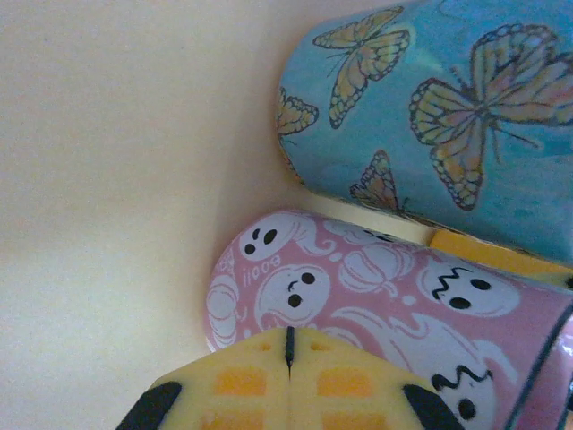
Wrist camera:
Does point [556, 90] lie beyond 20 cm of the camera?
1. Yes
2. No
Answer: 2. No
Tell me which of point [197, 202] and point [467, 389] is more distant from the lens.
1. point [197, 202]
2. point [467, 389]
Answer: 1. point [197, 202]
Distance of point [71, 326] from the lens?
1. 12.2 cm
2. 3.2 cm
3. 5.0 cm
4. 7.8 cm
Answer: 1. 12.2 cm
